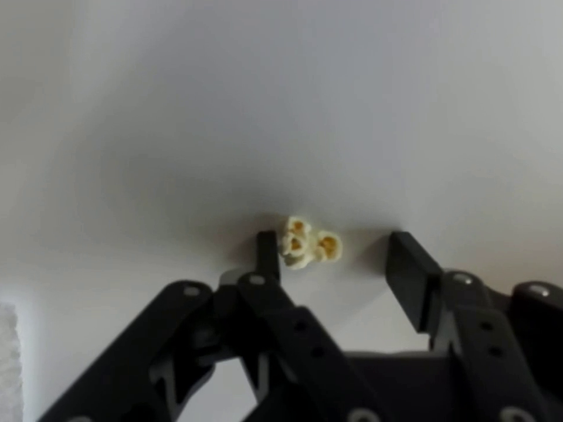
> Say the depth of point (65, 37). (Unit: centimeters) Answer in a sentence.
From where the picture was taken, point (65, 37) is about 14.0 cm away.
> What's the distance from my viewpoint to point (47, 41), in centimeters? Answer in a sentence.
In this image, the depth of point (47, 41) is roughly 14.0 cm.
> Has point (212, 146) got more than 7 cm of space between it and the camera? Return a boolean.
True
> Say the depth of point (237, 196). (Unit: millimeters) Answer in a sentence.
The range from the camera to point (237, 196) is 161 mm.
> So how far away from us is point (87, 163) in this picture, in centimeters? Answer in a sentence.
The estimated depth of point (87, 163) from the camera is 15.3 cm.
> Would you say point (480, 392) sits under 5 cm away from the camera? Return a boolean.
False
